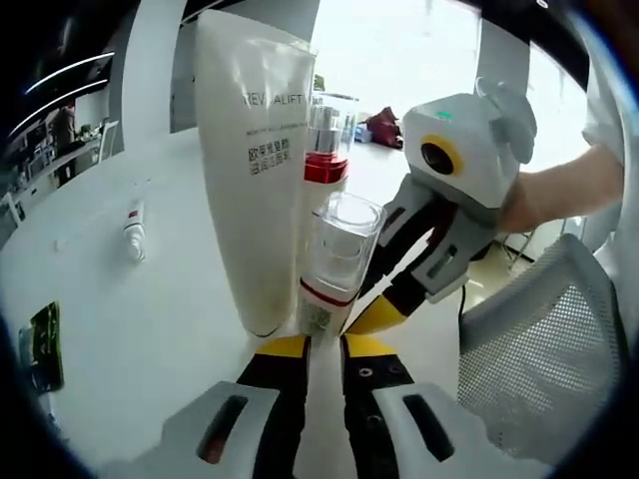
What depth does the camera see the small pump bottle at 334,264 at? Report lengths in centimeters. 8.8 centimeters.
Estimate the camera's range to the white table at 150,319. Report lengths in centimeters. 13.3 centimeters.
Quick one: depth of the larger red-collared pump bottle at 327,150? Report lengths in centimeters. 10.8 centimeters.
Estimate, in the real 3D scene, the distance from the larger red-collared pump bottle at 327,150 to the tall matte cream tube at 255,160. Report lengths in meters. 0.056 meters.
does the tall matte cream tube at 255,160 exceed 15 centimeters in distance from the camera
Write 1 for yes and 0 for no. 0
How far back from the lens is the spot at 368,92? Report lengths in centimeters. 183.4 centimeters.
